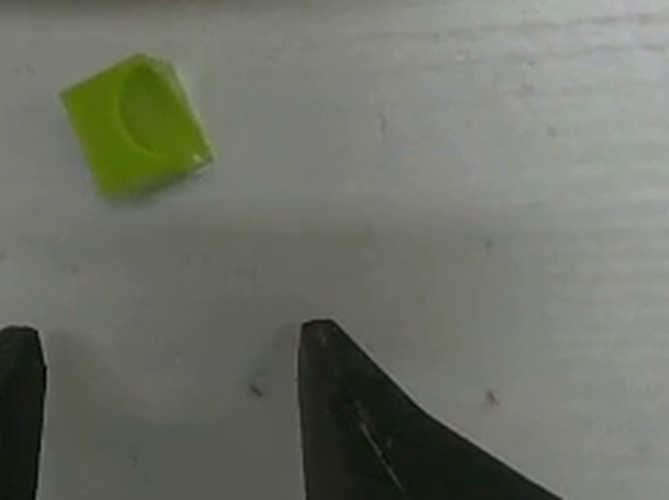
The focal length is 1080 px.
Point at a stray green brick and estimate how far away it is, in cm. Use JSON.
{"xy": [132, 116], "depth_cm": 14.8}
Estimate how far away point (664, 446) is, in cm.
14.5
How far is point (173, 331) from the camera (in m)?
0.162
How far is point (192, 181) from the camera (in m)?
0.160
